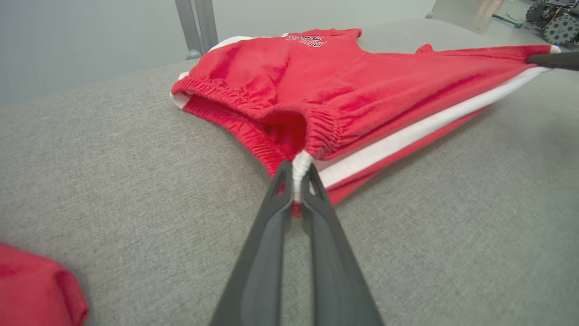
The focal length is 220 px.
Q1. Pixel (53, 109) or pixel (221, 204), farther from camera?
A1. Pixel (53, 109).

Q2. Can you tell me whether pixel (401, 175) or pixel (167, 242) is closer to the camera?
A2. Pixel (167, 242).

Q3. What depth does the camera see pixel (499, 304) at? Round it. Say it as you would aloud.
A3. Five inches.

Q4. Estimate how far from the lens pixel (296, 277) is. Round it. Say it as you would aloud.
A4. Five inches.

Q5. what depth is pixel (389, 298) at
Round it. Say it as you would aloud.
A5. Five inches.

